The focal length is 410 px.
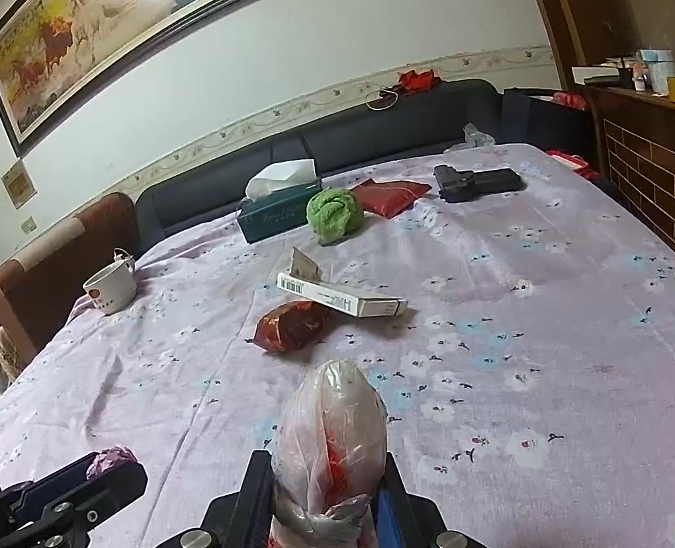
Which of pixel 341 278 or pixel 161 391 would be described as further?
pixel 341 278

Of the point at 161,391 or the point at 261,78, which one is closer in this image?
the point at 161,391

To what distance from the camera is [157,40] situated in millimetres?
1699

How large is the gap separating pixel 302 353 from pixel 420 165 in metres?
0.506

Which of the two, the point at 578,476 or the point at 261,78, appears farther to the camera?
the point at 261,78

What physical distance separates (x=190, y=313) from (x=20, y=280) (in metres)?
1.452

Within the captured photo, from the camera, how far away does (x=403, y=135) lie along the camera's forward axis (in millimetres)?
1558

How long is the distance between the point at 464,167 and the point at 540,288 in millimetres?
419

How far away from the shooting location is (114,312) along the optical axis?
0.605 meters

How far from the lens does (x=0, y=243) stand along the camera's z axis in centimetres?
244.0

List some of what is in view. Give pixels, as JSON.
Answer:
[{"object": "clear crumpled plastic bag", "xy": [331, 431]}]

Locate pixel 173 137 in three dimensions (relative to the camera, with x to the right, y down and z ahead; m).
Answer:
(-0.837, -0.759, 1.948)

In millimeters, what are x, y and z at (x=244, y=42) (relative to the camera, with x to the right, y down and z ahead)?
(-415, -1136, 1691)

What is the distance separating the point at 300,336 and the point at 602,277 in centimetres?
25.5

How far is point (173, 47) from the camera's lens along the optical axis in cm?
172.4

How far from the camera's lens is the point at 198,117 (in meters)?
1.891

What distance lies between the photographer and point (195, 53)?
173.3cm

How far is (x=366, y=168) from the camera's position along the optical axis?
76.7 cm
